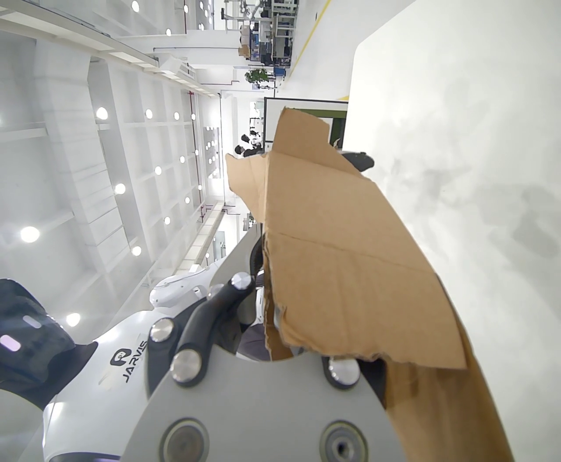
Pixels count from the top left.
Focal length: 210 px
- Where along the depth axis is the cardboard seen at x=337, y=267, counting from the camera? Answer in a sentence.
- The distance from the camera to the cardboard seen at x=337, y=267 is 8 centimetres.
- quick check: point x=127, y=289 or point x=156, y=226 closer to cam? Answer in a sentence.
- Of point x=127, y=289 and point x=156, y=226, nearest the camera position is point x=127, y=289.
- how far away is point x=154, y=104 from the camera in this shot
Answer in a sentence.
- The distance from the camera to point x=154, y=104 is 555 centimetres.
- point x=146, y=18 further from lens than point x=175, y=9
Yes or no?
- no
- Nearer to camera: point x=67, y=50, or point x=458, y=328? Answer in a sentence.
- Between point x=67, y=50 and point x=458, y=328, the lens is nearest to point x=458, y=328.
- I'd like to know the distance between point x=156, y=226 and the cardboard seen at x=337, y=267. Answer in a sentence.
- The estimated distance from the cardboard seen at x=337, y=267 to point x=156, y=226 is 663 centimetres.
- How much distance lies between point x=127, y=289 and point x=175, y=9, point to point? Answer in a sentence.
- Point x=127, y=289 and point x=175, y=9 are 748 centimetres apart.
